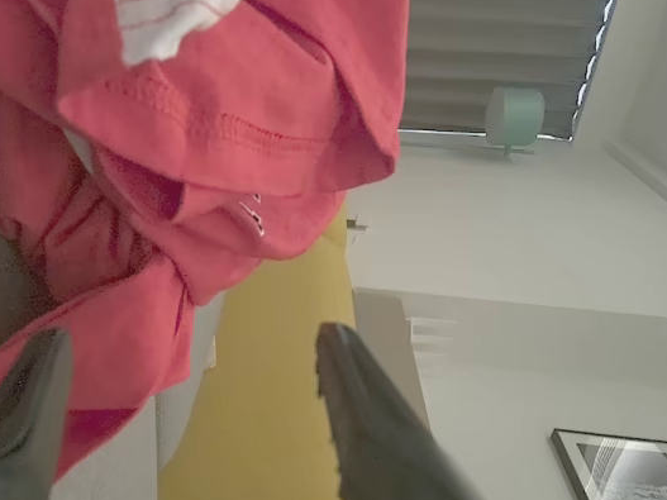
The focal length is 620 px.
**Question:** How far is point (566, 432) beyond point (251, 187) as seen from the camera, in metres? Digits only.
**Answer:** 1.89

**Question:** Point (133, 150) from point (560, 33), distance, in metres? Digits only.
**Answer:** 4.03

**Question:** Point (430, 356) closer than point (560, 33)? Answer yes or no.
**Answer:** yes

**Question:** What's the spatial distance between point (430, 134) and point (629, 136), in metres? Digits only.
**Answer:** 1.08

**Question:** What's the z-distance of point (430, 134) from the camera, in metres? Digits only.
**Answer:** 3.91

